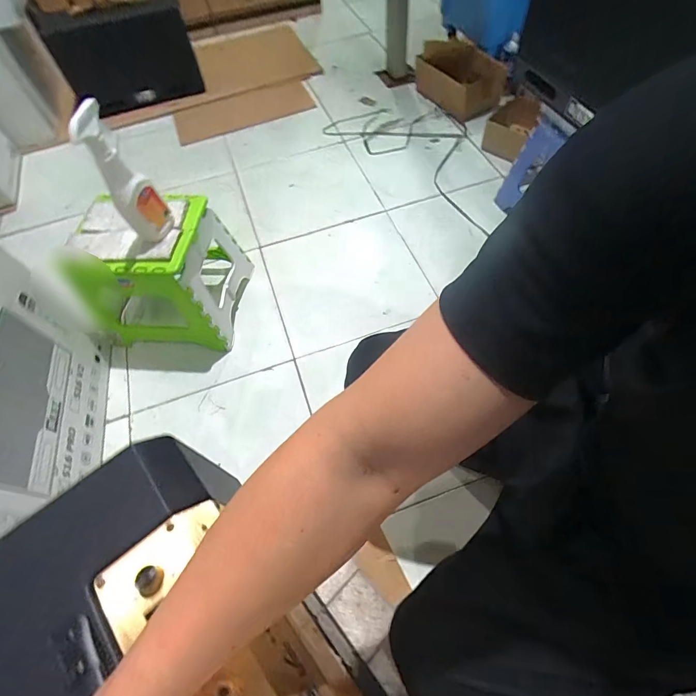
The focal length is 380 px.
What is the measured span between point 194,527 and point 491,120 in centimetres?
134.6

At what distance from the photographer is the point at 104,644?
0.307m

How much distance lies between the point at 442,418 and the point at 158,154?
152.9 centimetres

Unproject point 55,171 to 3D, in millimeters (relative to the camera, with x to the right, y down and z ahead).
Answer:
(-945, -569, 1232)

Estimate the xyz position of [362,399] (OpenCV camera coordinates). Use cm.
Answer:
(0.9, 3.2, 23.3)

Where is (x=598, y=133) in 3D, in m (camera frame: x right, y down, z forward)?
(0.134, -0.115, 0.205)

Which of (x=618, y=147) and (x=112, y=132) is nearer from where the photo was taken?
(x=618, y=147)

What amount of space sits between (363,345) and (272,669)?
36.5 centimetres

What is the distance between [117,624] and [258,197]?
1163 millimetres

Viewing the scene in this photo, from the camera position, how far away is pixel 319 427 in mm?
237

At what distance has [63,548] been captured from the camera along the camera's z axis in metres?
0.366

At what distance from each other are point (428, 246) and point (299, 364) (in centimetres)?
52.4

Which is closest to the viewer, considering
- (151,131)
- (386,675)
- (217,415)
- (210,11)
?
(386,675)

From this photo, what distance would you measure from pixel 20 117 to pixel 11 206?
440 mm

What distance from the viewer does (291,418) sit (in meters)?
0.851

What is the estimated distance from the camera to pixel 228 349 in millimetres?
943

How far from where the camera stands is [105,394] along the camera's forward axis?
890 millimetres

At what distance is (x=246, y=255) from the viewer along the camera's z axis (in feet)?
3.428

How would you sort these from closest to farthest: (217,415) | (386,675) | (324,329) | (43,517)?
(43,517) < (386,675) < (217,415) < (324,329)

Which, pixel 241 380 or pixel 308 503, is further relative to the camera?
pixel 241 380

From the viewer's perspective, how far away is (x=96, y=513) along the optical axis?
1.244 ft

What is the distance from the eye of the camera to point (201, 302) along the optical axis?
0.836 m
